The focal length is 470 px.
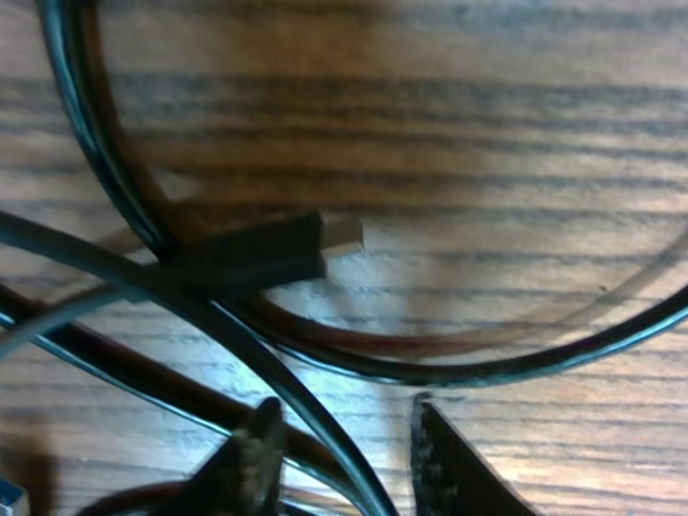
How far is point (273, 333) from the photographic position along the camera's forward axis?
93 mm

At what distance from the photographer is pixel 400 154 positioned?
0.260 feet

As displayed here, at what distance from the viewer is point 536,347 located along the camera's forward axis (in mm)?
102

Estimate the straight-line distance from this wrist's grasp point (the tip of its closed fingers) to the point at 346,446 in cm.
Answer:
1.1

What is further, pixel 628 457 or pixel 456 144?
pixel 628 457

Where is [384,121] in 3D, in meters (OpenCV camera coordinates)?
(0.007, -0.022, 0.076)

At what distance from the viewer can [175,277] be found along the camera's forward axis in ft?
0.254

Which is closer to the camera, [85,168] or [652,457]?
[85,168]

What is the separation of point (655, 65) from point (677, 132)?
1.3 cm

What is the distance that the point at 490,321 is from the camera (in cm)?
9.8

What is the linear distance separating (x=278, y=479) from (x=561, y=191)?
7.6cm

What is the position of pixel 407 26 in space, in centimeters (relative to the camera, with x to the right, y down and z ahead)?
(1.0, -3.5, 7.0)

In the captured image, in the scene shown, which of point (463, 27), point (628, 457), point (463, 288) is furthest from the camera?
point (628, 457)

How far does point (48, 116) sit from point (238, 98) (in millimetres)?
31

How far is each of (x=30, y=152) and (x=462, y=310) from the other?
0.083 metres

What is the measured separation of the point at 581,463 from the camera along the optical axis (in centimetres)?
12.3

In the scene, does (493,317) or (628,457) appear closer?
(493,317)

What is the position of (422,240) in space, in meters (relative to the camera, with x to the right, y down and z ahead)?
(0.015, -0.003, 0.088)

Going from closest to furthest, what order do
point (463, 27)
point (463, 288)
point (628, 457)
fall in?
point (463, 27), point (463, 288), point (628, 457)

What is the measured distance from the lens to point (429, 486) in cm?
7.4

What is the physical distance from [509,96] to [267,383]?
70mm

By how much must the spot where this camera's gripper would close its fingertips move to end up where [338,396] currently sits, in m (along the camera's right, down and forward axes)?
(-0.002, -0.002, 0.011)

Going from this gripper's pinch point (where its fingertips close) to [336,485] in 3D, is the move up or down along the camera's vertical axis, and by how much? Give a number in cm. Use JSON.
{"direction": "down", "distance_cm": 2.3}

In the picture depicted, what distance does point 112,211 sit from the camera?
0.271 ft

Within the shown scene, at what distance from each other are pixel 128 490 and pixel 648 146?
0.141 metres

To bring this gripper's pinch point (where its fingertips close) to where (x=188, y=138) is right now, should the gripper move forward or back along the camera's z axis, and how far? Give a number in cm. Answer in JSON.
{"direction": "back", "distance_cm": 1.9}

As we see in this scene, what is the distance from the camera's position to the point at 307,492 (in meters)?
0.123
